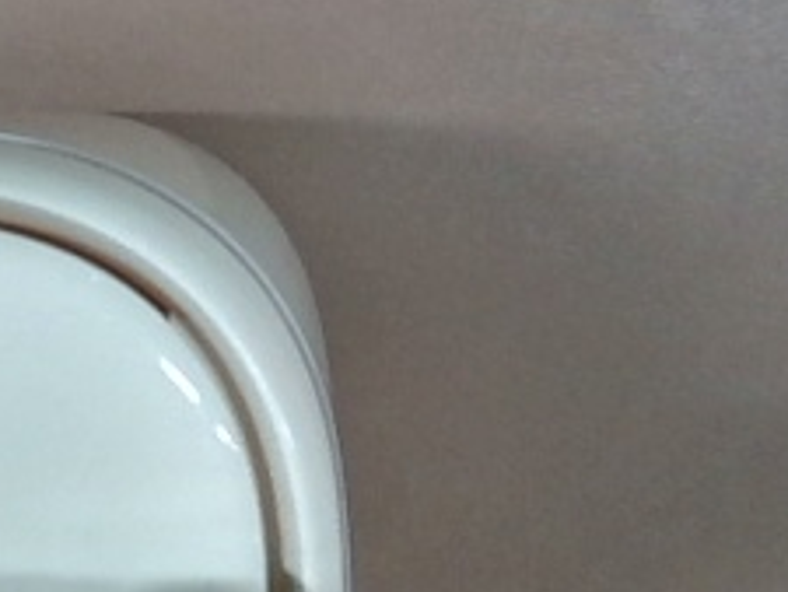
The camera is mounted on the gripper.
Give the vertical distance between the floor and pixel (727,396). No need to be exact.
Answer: around 0 centimeters
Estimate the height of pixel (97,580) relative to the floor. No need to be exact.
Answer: around 14 centimeters
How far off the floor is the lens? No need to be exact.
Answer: around 30 centimeters
